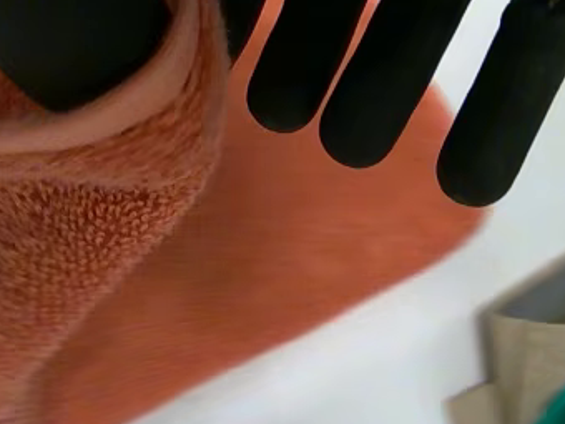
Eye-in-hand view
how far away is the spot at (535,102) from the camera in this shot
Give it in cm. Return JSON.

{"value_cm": 12.0}

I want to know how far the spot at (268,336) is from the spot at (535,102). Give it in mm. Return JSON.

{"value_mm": 177}

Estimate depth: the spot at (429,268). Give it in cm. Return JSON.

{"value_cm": 33.9}

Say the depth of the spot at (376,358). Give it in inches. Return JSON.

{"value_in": 12.1}

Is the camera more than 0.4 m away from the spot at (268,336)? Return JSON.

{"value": false}

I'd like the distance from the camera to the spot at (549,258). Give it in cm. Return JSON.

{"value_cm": 40.5}

